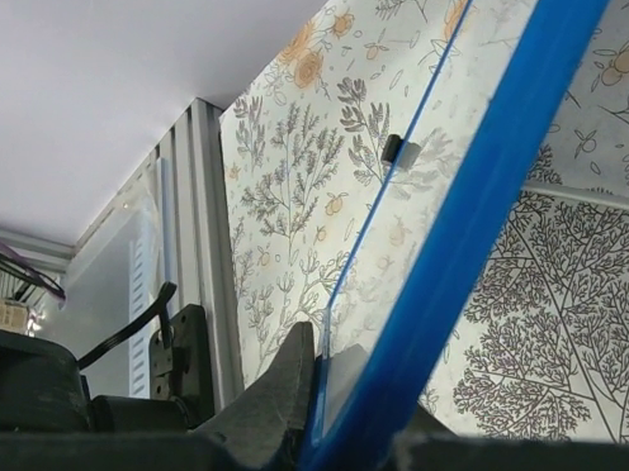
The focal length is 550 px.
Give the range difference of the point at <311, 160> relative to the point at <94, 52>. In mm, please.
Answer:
Just about -104 millimetres.
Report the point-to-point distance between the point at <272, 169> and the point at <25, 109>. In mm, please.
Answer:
They're about 261 millimetres apart.
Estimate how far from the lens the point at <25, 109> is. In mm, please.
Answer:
Maybe 504 millimetres.
